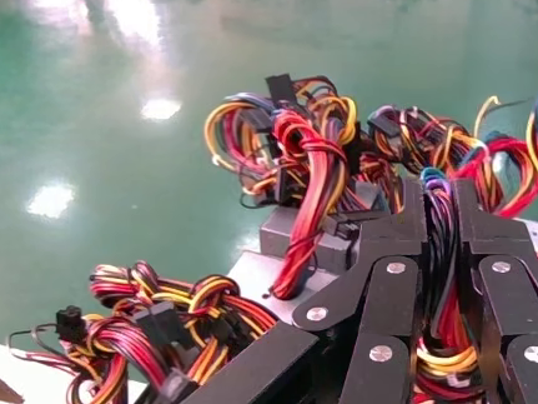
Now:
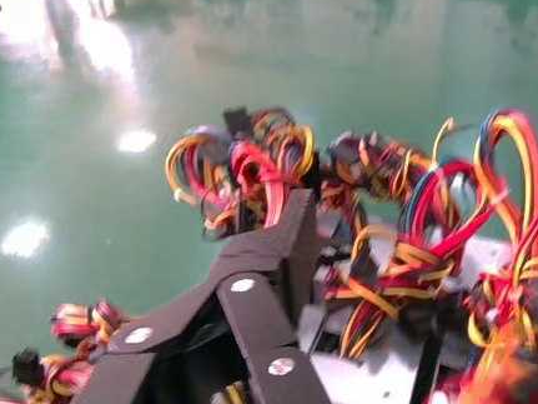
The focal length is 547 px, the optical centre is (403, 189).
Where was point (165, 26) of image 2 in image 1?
out of view
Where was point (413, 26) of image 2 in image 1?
[441, 5]
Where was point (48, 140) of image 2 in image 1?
[76, 104]
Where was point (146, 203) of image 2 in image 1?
[172, 169]
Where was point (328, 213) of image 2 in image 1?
[367, 186]
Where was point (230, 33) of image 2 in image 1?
[257, 4]
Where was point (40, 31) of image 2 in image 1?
out of view
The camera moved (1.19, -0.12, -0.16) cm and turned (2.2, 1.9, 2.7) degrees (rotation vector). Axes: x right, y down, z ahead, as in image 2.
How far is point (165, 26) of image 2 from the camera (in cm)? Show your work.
Match in image 1: out of view, so can't triangulate
Depth by eye ≈ 354.8 cm
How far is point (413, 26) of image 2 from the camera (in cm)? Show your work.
Match in image 1: (441, 5)
Lens distortion: small
With the camera's turn undone = (441, 5) rotated by (-2.2, -1.9, -2.7) degrees = (414, 27)
Parallax in x = 414 - 413 = 1 px, too small to triangulate
Depth by eye ≈ 388.4 cm
